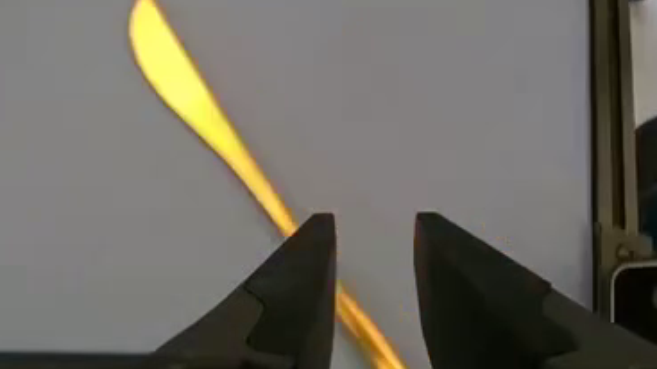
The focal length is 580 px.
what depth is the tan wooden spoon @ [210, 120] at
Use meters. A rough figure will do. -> 0.19 metres
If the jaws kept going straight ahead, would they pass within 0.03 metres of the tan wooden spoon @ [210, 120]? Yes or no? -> No
